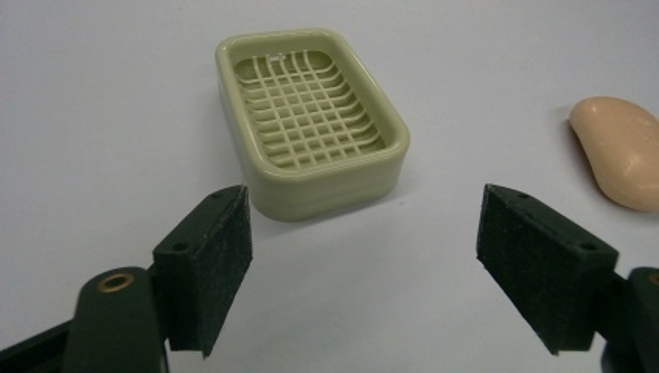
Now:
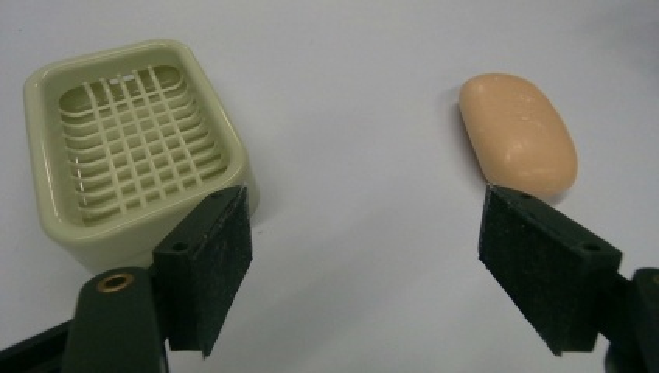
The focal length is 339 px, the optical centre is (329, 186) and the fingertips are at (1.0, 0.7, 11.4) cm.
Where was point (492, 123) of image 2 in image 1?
[612, 139]
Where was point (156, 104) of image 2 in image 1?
[311, 82]
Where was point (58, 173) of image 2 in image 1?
[250, 123]
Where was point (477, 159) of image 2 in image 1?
[592, 170]
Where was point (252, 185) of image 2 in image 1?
[402, 161]
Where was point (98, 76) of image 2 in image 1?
[265, 52]
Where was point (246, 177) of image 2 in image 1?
[406, 152]
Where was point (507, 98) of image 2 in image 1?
[625, 119]
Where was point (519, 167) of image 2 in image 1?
[640, 180]
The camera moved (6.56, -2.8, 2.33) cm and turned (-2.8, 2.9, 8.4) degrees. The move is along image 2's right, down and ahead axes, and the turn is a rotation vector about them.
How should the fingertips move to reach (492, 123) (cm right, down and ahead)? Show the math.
Same point in image 1: (612, 139)
Lens distortion: small
Without the rotation = (612, 139) rotated by (2.8, -2.9, -8.4) degrees = (576, 86)
Disparity in x = 576 - 492 = 84 px
Pixels from centre = 576 - 329 = 247 px
Depth = (focal length · move right - pixels from centre · move ahead) / disparity = (339 · 6.56 - 247 · 2.33) / 84 = (2223.84 - 575.51) / 84 = 1648.33 / 84 = 19.6 cm
Right of the camera = (x - centre x) · depth / focal length = (492 - 329) · 19.6 / 339 = 9.4 cm
Down from the camera = (y - centre y) · depth / focal length = (123 - 186) · 19.6 / 339 = -3.6 cm
From the fingertips = (right, down, depth) - fingertips = (9.4, -3.6, 19.6) - (1.0, 0.7, 11.4) = (8.4, -4.3, 8.2) cm
Would closing now pinch that exact spot? no
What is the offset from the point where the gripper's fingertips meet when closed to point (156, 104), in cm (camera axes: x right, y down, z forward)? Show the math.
Same point in image 1: (311, 82)
Lens distortion: small
Without the rotation = (311, 82) rotated by (2.8, -2.9, -8.4) degrees = (277, 68)
Disparity in x = 277 - 156 = 121 px
Pixels from centre = 277 - 329 = -52 px
Depth = (focal length · move right - pixels from centre · move ahead) / disparity = (339 · 6.56 - (-52) · 2.33) / 121 = (2223.84 - (-121.16)) / 121 = 2345 / 121 = 19.4 cm
Right of the camera ≈ -10.1 cm
Down from the camera ≈ -4.7 cm
From the fingertips = (right, down, depth) - fingertips = (-10.1, -4.7, 19.4) - (1.0, 0.7, 11.4) = (-11.1, -5.4, 8.0) cm
Would closing now pinch that exact spot? no
